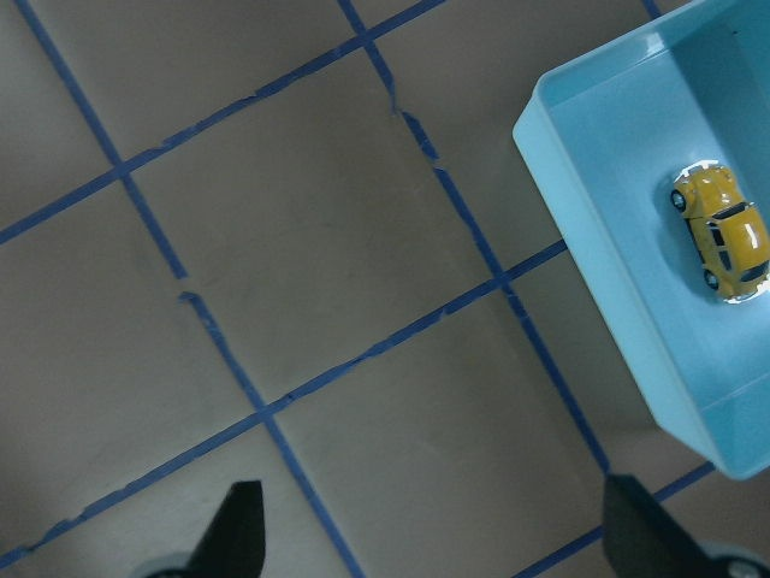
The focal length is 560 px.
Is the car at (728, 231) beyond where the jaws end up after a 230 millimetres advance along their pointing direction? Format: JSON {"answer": true}
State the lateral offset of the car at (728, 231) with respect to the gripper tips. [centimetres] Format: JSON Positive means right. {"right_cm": 26.4}
